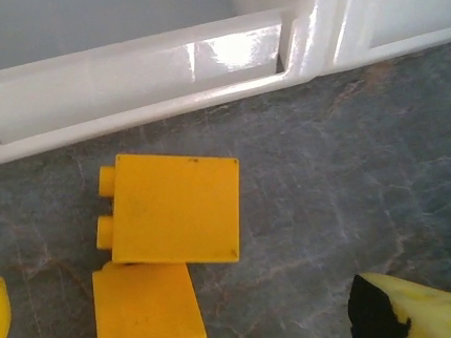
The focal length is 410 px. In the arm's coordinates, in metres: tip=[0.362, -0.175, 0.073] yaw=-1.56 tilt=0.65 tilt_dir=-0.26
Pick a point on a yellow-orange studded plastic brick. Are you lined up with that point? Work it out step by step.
Yellow-orange studded plastic brick: at (176, 203)
Going straight down, the gripper lands at: (149, 271)
Gap right in the picture: about 0.005 m
Gap up in the picture: about 0.022 m
Picture right, in the arm's axes = (cos(yaw), sin(yaw)) = (cos(-1.56), sin(-1.56)) = (0.011, -1.000)
Picture up, in the arm's axes = (-sin(yaw), cos(yaw)) = (1.000, 0.011)
Move = gap right * picture right + gap up * picture up = 0.005 * (0.011, -1.000) + 0.022 * (1.000, 0.011) = (0.022, -0.005) m
New position = tip + move = (0.362, -0.175) + (0.022, -0.005) = (0.384, -0.180) m
Distance to move = sqrt(0.022^2 + (-0.005)^2) = 0.023 m
Lined up (within 0.02 m)? 0.023 >= 0.02, so no
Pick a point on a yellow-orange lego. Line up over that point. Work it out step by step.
Yellow-orange lego: at (150, 331)
Going straight down, the gripper lands at: (149, 271)
Gap right in the picture: about -0.001 m
Gap up in the picture: about -0.016 m
Picture right, in the arm's axes = (cos(yaw), sin(yaw)) = (cos(-1.56), sin(-1.56)) = (0.011, -1.000)
Picture up, in the arm's axes = (-sin(yaw), cos(yaw)) = (1.000, 0.011)
Move = gap right * picture right + gap up * picture up = -0.001 * (0.011, -1.000) + (-0.016) * (1.000, 0.011) = (-0.016, 0.001) m
New position = tip + move = (0.362, -0.175) + (-0.016, 0.001) = (0.346, -0.174) m
Distance to move = sqrt((-0.016)^2 + 0.001^2) = 0.016 m
Already lined up (within 0.02 m)? 0.016 < 0.02, so yes
